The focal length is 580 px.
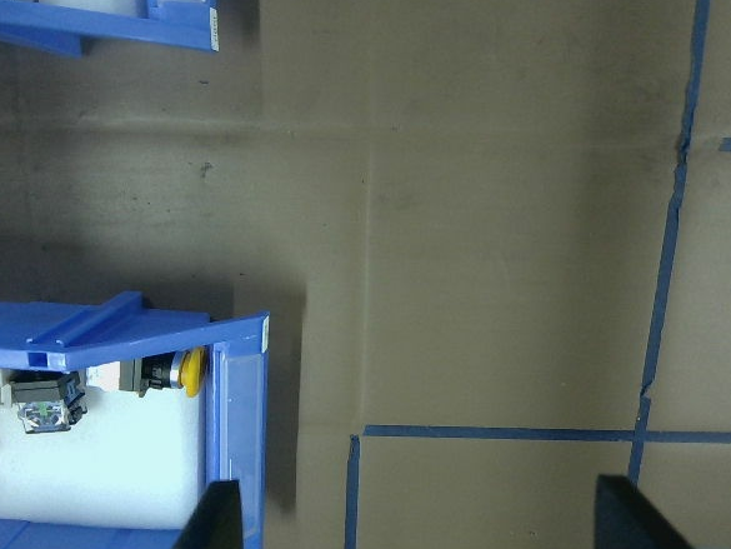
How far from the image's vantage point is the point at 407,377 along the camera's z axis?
46.7 cm

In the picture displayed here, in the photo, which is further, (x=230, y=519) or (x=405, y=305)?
(x=405, y=305)

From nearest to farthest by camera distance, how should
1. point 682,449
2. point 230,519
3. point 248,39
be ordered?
point 230,519 < point 248,39 < point 682,449

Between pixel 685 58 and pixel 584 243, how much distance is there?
0.149 metres

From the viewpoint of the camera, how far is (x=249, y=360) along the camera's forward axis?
1.326 ft

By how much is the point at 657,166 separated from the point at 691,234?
2.37 inches

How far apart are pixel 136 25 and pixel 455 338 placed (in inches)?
12.11

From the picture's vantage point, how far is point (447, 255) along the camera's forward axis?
0.446 m

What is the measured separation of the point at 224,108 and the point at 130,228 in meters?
0.116

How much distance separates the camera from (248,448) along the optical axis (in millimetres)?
413

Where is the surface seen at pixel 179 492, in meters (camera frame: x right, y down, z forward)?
(-0.153, 0.179, 0.477)

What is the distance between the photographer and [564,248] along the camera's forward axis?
44.4cm

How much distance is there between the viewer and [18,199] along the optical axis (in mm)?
437

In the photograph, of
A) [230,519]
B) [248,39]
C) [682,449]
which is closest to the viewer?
[230,519]

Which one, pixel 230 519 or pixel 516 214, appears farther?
pixel 516 214

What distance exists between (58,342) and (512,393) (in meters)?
0.332

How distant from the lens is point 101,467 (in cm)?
47.0

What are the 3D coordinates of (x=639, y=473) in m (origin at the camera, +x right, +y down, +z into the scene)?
(0.233, 0.169, 0.485)

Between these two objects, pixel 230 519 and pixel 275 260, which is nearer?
pixel 230 519

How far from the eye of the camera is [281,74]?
41.8cm

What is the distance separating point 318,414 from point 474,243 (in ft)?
0.616

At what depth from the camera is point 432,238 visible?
0.443m

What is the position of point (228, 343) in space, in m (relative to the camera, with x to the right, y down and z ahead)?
(-0.093, 0.047, 0.392)
